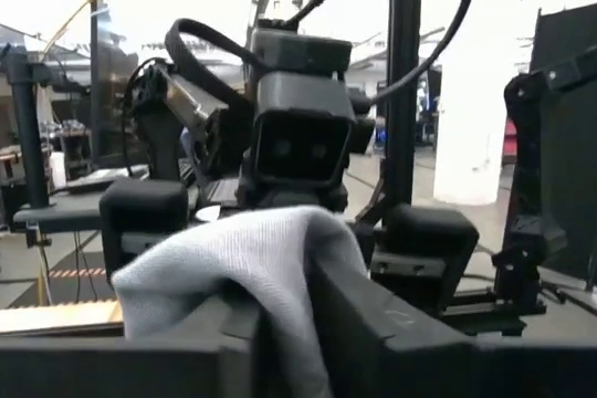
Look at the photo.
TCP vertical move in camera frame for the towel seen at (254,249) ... up
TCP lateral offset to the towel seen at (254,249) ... 1.1 centimeters to the left
